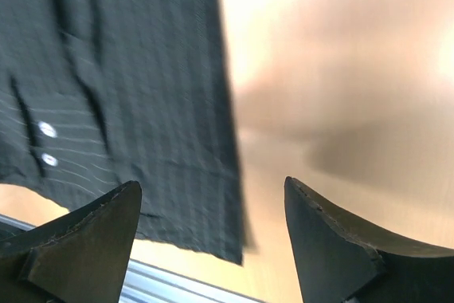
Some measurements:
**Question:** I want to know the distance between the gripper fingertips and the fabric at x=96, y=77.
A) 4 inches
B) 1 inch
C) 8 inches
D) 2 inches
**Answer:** A

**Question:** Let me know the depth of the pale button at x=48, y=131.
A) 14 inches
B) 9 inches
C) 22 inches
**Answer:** B

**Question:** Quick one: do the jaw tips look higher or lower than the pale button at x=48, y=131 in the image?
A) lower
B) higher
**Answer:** A

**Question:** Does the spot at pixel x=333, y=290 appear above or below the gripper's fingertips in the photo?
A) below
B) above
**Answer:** A

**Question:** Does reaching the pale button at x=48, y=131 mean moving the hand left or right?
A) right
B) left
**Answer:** B

